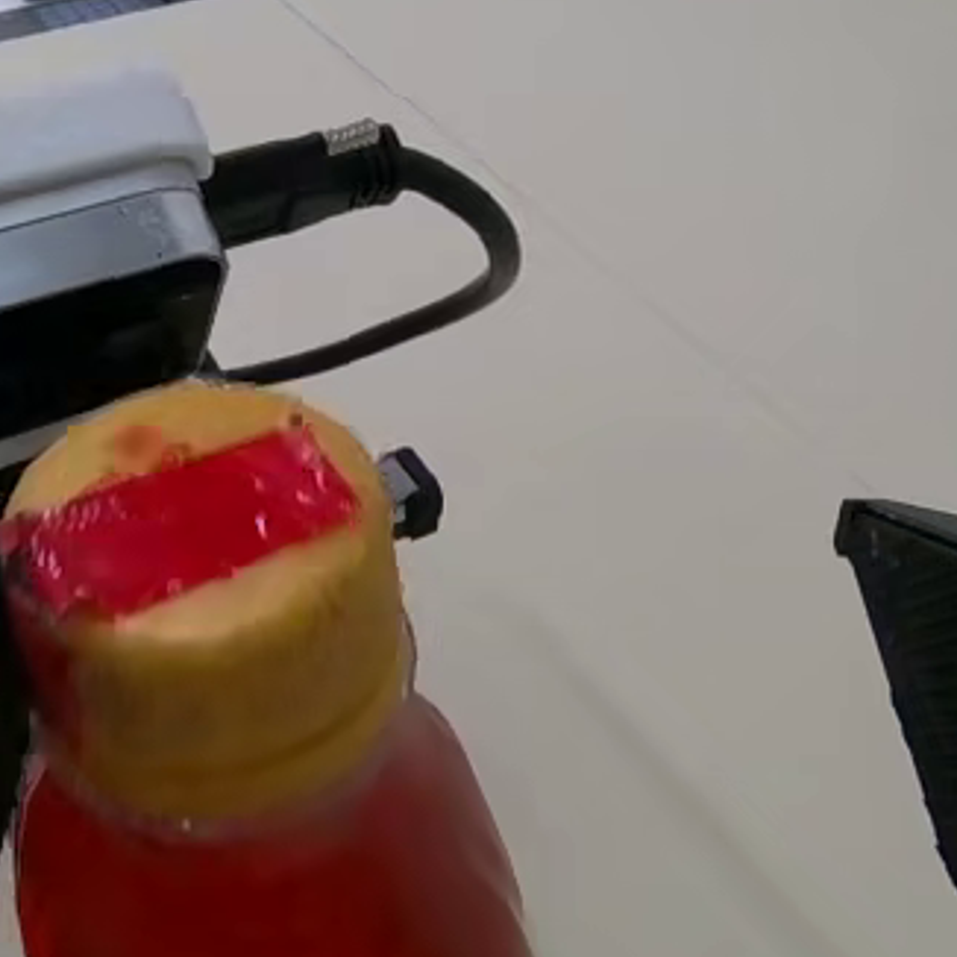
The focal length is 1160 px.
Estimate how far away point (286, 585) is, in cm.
8.1
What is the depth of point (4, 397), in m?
0.14
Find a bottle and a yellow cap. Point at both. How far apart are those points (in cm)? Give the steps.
Bottle: at (268, 893), depth: about 9.4 cm
Yellow cap: at (242, 691), depth: about 8.1 cm
Gap across the image: about 2.0 cm
Depth gap = 9.4 - 8.1 = 1.3 cm
Total distance = sqrt(gap across the image^2 + depth gap^2) = sqrt(2.0^2 + 1.3^2) = 2.4 cm
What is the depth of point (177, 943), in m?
0.10
